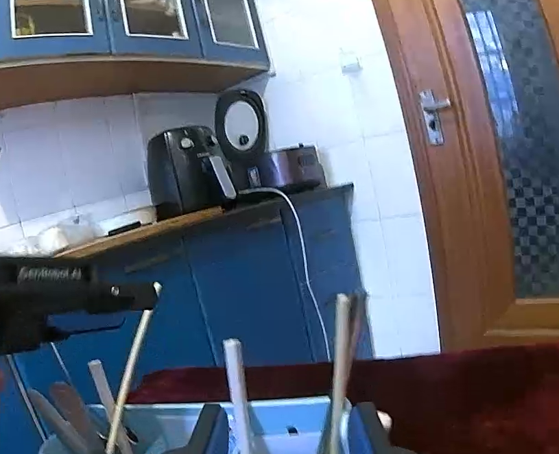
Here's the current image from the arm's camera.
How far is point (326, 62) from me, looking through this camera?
Approx. 1509 mm
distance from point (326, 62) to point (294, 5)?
Approx. 295 mm
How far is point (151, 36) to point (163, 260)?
Approx. 754 mm
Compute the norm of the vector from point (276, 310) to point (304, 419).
Approx. 1005 mm
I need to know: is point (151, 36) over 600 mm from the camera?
Yes
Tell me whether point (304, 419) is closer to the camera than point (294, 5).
Yes
